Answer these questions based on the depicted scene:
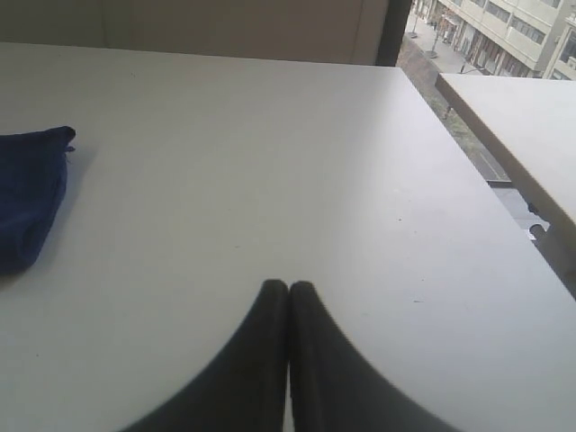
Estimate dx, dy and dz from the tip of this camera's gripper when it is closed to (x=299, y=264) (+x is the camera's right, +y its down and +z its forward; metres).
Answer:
(0.010, 0.020, 0.221)

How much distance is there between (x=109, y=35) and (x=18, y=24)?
0.521 feet

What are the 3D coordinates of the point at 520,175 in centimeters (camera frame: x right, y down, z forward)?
(27.3, -2.6, 52.2)

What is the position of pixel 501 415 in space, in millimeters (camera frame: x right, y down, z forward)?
(124, 126, 259)

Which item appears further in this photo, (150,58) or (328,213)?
(150,58)

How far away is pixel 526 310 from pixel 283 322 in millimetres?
295

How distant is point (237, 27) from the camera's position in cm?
88.1

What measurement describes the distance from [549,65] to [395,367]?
249.0 centimetres

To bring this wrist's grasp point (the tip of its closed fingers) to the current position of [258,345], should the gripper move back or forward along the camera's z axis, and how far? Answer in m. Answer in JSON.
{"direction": "back", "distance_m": 0.037}

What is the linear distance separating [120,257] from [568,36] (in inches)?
99.59

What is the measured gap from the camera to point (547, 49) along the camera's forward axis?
2.272 metres

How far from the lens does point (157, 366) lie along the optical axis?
10.38 inches

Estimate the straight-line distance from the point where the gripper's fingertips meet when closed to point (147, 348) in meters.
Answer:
0.184

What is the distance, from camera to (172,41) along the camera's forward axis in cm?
88.3

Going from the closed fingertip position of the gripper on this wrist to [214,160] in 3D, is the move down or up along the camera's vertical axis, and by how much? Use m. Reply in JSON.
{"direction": "up", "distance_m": 0.069}

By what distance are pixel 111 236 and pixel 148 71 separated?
33.4 centimetres

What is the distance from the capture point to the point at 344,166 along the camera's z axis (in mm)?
459

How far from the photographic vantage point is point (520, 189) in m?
0.520

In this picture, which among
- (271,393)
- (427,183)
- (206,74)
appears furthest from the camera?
(206,74)

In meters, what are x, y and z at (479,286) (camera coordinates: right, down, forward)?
(0.146, 0.068, 0.340)

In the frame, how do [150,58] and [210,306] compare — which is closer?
[210,306]

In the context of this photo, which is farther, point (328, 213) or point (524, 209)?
point (524, 209)

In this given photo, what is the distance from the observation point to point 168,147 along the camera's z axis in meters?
0.460

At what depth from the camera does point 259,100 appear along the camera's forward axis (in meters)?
0.570

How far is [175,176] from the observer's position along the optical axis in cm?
41.9

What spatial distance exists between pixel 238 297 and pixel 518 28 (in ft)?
8.556

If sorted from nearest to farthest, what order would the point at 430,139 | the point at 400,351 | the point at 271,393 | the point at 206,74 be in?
the point at 271,393
the point at 400,351
the point at 430,139
the point at 206,74
